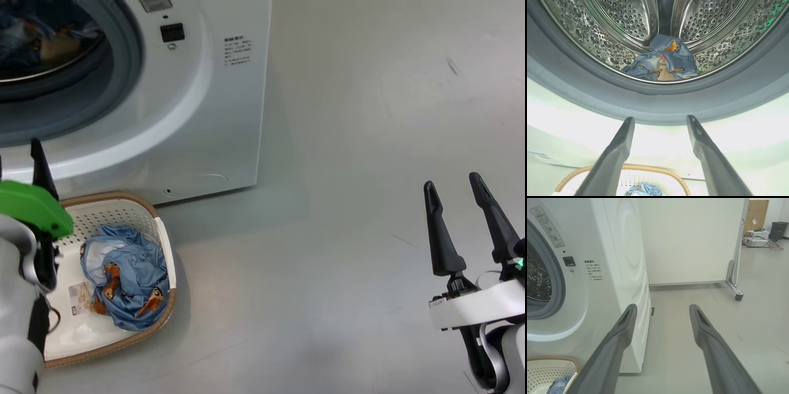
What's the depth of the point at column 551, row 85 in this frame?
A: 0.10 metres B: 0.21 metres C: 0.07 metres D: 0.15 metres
D: 0.15 metres

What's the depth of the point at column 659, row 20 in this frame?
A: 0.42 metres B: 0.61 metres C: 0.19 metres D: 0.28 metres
A: 0.42 metres

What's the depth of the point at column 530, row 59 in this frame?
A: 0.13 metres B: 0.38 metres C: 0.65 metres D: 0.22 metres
A: 0.13 metres

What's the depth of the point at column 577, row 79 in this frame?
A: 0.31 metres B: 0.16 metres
B: 0.16 metres

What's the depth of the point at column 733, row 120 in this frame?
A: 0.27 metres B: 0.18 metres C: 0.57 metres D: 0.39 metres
B: 0.18 metres

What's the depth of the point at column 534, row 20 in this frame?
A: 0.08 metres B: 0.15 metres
B: 0.15 metres

